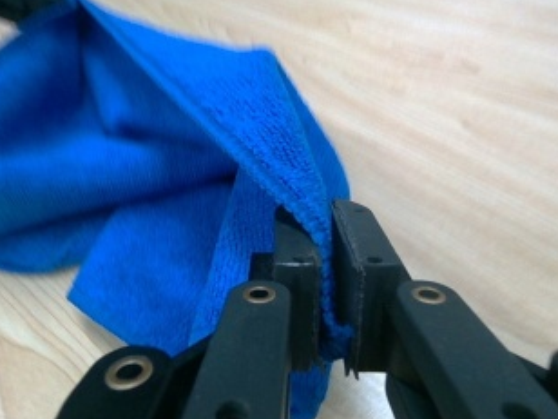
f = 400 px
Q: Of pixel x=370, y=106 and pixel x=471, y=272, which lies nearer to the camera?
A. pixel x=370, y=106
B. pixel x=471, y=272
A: B. pixel x=471, y=272
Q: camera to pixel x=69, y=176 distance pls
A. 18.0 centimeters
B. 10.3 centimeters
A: A. 18.0 centimeters
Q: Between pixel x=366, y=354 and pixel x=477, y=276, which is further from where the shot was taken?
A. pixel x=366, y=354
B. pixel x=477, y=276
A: B. pixel x=477, y=276
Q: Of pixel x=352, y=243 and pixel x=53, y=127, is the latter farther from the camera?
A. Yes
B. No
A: A. Yes
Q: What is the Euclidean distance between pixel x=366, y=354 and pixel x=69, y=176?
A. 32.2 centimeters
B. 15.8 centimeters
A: B. 15.8 centimeters
